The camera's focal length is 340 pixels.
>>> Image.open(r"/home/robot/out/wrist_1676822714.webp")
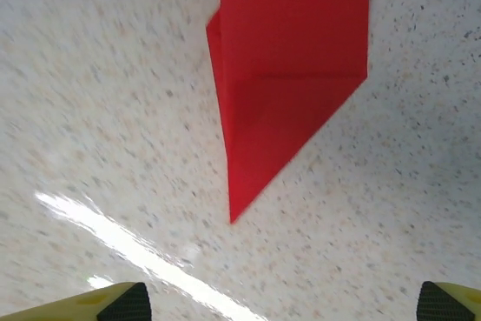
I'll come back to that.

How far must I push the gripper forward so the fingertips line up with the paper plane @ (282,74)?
about 15.1 cm
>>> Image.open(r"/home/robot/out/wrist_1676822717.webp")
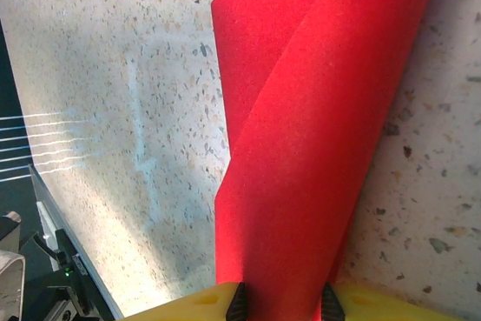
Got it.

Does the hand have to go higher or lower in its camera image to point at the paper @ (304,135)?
up
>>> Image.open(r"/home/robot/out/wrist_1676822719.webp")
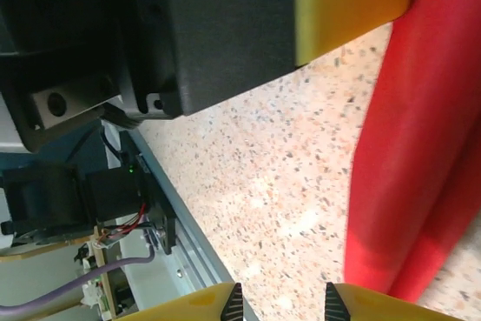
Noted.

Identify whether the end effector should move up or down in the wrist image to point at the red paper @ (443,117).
up
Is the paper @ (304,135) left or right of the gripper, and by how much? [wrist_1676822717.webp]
right 0.4 cm
